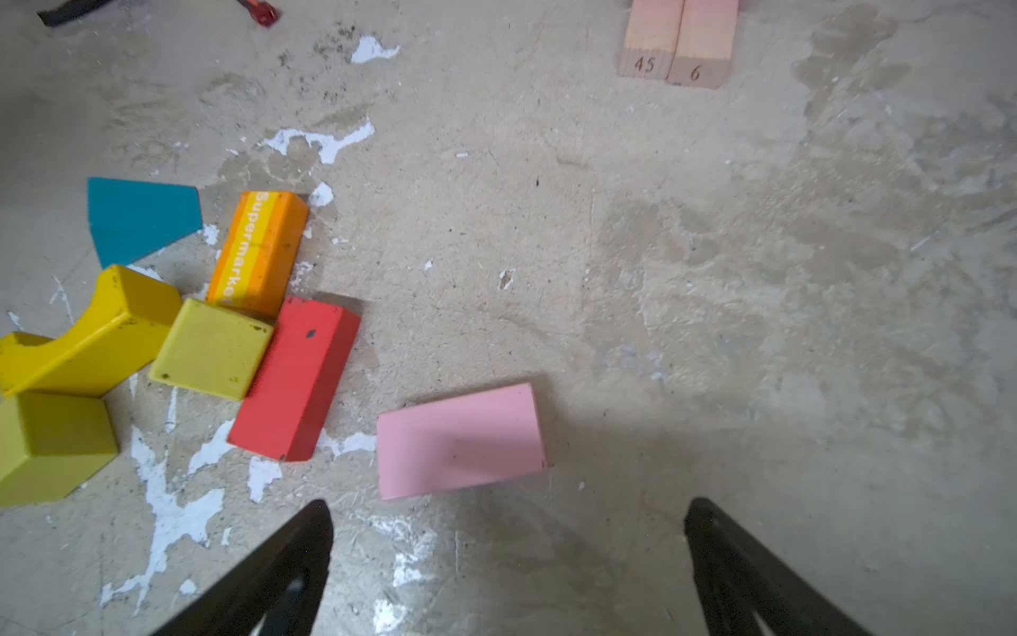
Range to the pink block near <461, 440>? Roughly 12.9 cm.
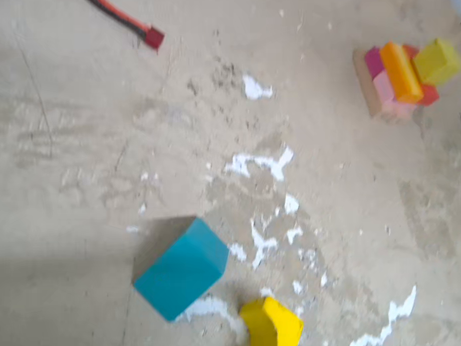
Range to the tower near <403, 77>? Roughly 33.4 cm.
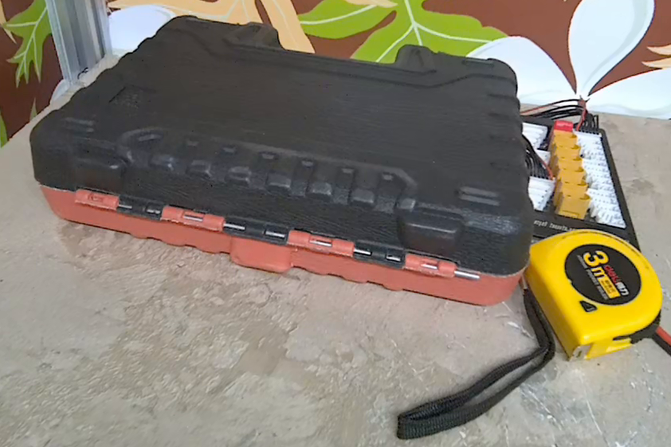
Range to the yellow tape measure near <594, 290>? Roughly 26.0 cm.
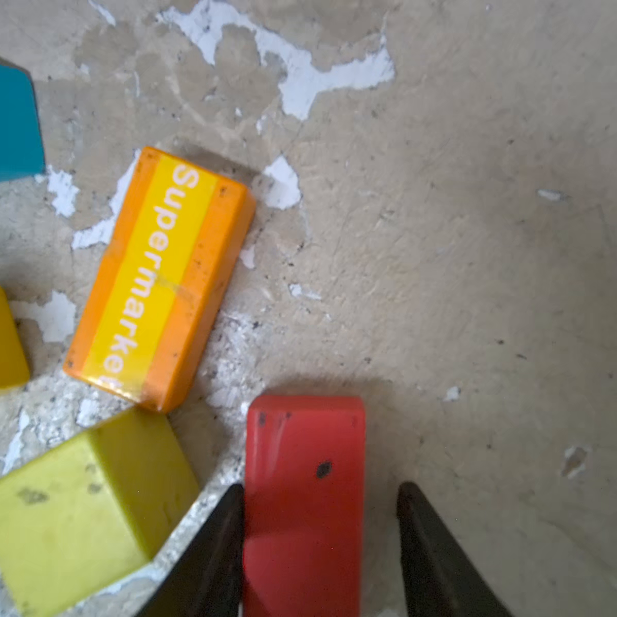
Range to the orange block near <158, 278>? Roughly 8.7 cm.
